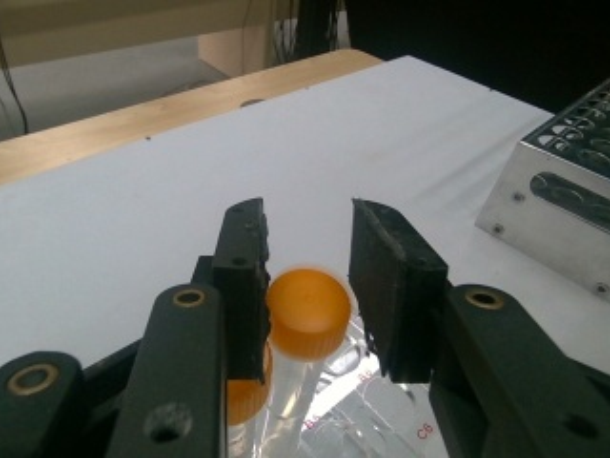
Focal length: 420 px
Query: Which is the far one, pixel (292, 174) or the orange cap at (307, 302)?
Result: Pixel (292, 174)
